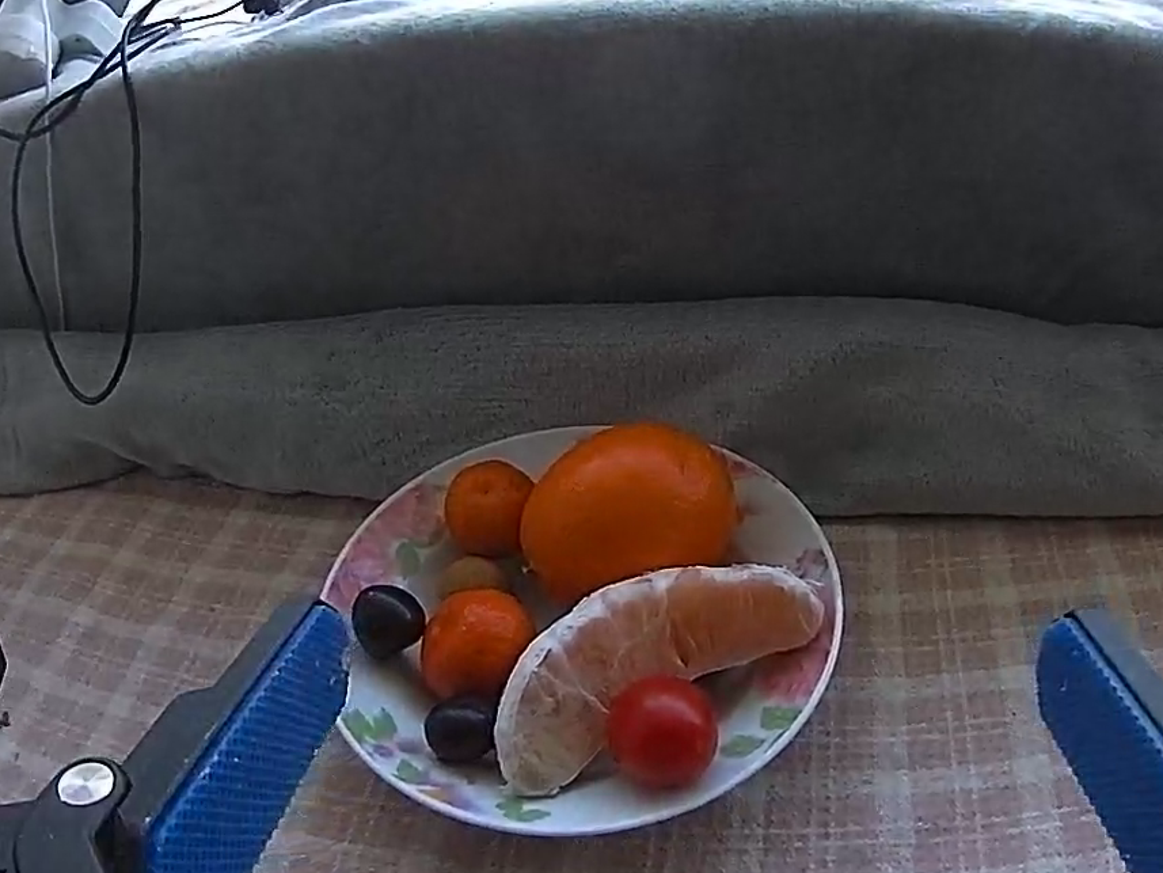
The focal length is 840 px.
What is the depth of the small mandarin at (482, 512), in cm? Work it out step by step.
Real size ≈ 3.6 cm
Edges: (472, 554), (496, 460)
Size in pixels = √((496 − 472)² + (554 − 460)²) = 97 px
Distance from the camera = focal length × real size ÷ size in pixels = 840 × 3.6 ÷ 97 = 31.2 cm
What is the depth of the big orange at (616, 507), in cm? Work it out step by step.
Real size ≈ 7.5 cm
Edges: (518, 533), (734, 477)
Size in pixels = √((734 − 518)² + (533 − 477)²) = 223 px
Distance from the camera = focal length × real size ÷ size in pixels = 840 × 7.5 ÷ 223 = 28.3 cm
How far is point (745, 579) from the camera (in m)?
0.244
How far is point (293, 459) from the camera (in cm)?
34.1
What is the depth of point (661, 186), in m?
0.323
